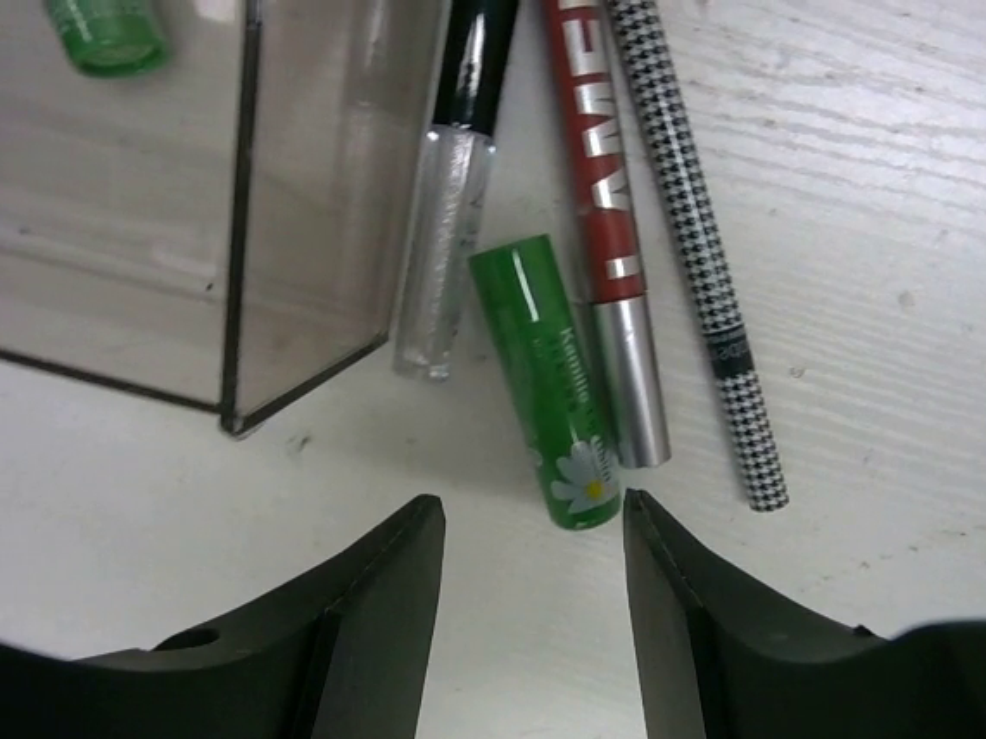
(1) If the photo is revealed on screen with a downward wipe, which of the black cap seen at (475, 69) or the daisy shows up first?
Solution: The black cap.
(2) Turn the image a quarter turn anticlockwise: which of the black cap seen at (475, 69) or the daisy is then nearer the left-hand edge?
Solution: The black cap.
